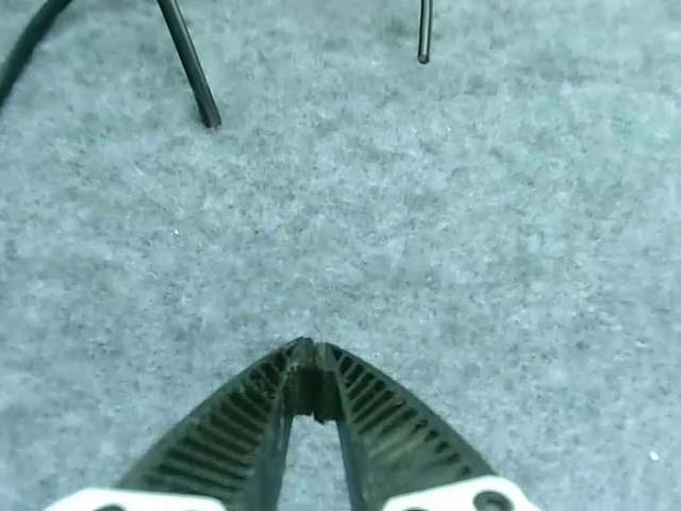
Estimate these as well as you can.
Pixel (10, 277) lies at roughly 5.5 inches from the camera.
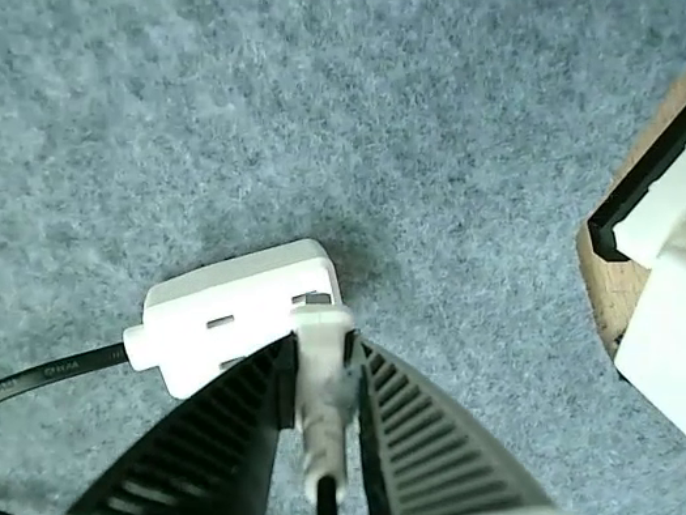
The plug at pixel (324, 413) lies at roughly 4.7 inches from the camera.
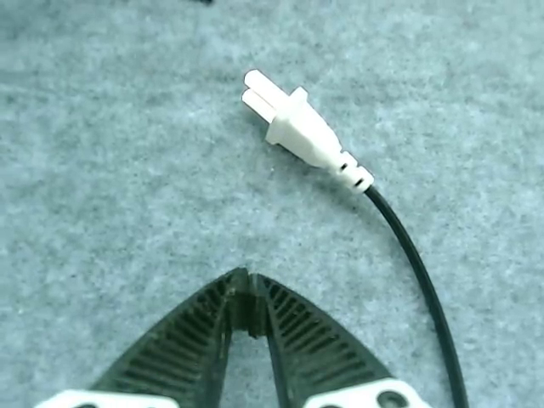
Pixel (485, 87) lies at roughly 5.9 inches from the camera.
